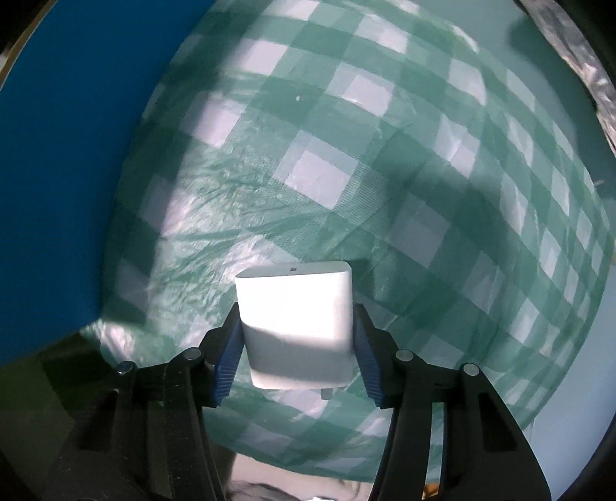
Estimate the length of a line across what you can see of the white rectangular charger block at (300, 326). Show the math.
True size ≈ 4.6 cm
Edges: (243, 329), (352, 324)
Size in the image = √((352 − 243)² + (329 − 324)²) = 109 px
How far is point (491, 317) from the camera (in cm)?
11.3
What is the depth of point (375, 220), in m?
0.114
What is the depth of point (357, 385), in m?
0.123
